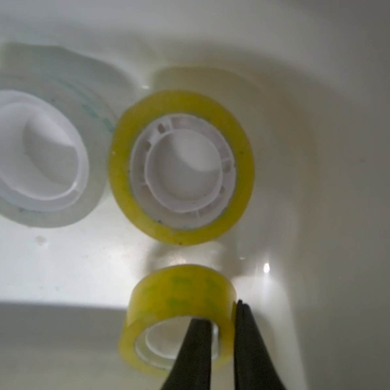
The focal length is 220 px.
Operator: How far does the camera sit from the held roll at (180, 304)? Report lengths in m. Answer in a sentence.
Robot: The range from the camera to the held roll at (180, 304) is 0.08 m.
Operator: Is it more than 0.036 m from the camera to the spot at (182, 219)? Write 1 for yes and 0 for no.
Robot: 1
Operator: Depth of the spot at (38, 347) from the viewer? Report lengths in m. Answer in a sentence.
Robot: The range from the camera to the spot at (38, 347) is 0.13 m.
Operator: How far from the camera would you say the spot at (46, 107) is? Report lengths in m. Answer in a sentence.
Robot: The spot at (46, 107) is at a depth of 0.07 m.
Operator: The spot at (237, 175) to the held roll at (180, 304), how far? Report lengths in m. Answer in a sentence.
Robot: Between the spot at (237, 175) and the held roll at (180, 304), the distance is 0.05 m.
